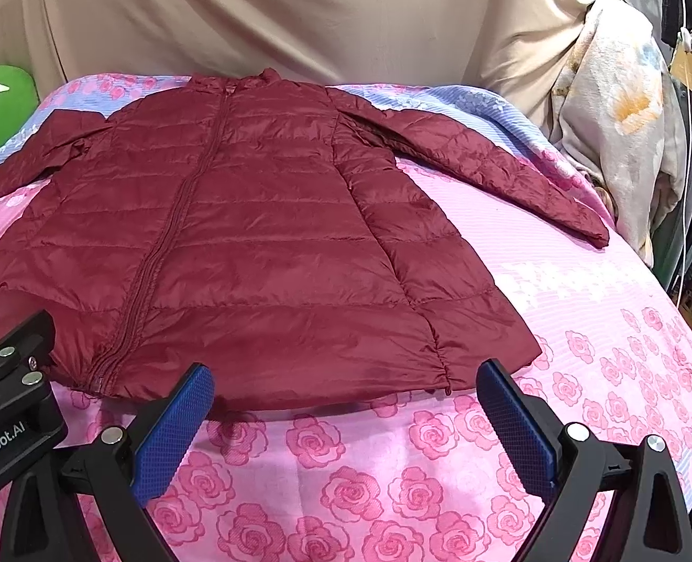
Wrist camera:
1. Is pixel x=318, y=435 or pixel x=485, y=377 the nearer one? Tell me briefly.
Going with pixel x=485, y=377.
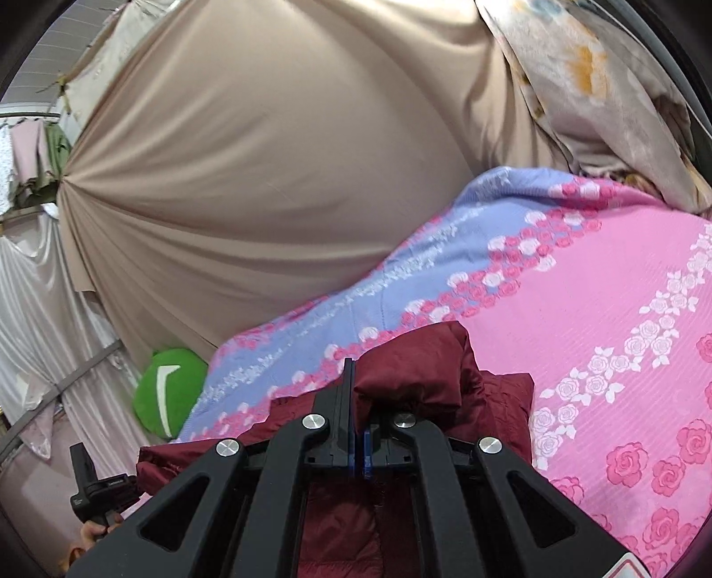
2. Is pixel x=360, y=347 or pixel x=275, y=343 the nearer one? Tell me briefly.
Going with pixel x=360, y=347.
